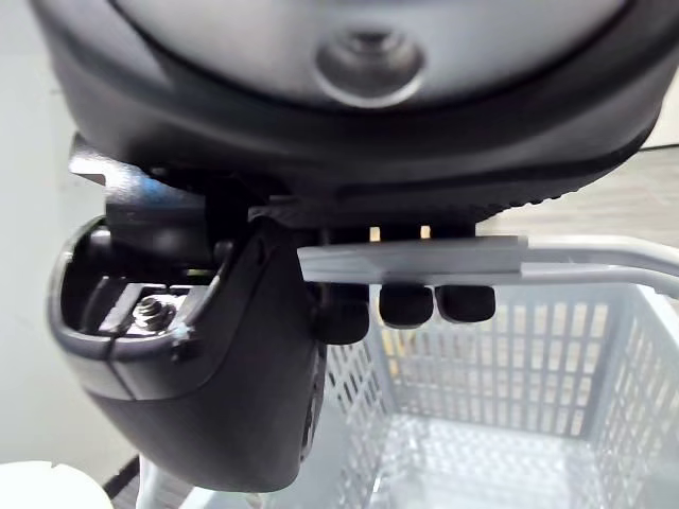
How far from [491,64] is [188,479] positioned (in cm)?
9.9

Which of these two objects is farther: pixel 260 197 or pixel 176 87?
pixel 260 197

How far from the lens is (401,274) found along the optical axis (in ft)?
0.317

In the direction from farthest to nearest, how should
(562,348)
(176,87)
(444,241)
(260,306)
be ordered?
1. (562,348)
2. (444,241)
3. (260,306)
4. (176,87)

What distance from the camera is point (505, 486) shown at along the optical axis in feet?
1.039

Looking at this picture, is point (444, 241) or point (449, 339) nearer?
point (444, 241)

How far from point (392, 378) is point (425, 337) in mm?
73

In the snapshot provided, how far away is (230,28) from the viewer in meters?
0.041

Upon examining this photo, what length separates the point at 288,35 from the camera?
4.1cm

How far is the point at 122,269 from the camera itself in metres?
0.063

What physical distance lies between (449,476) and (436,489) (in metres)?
0.018

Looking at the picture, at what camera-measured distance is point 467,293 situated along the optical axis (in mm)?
111

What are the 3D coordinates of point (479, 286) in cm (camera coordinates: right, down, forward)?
(4.6, 0.9, 11.1)

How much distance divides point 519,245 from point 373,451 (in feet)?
1.123

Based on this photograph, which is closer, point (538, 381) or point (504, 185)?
point (504, 185)

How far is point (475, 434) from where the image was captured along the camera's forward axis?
360mm

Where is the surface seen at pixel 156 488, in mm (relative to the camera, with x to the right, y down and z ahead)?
(-96, 116, 161)

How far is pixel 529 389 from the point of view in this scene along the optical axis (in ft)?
1.066

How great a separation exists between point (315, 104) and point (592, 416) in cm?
39.7

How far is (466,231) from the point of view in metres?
0.095

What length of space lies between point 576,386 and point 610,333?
6.9 centimetres

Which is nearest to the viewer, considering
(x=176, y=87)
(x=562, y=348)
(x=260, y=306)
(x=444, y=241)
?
(x=176, y=87)

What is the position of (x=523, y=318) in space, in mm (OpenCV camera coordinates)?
(165, 54, 296)
